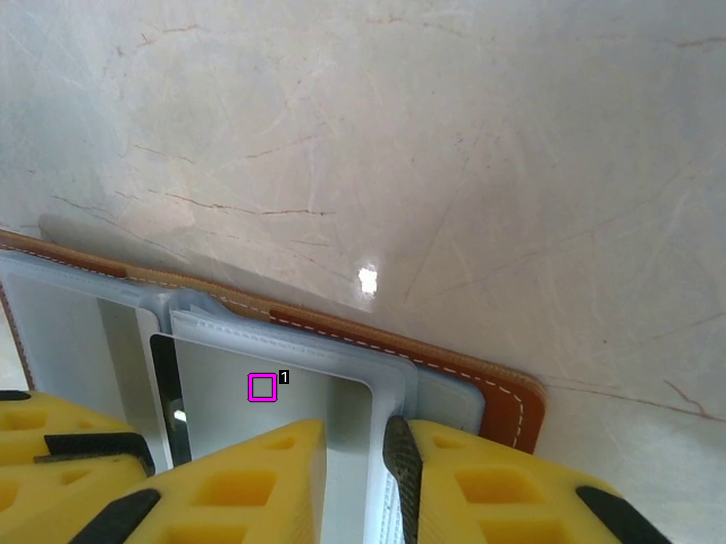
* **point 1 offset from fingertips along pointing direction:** 0.011 metres
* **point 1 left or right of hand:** Left
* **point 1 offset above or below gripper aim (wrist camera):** 0.005 metres up
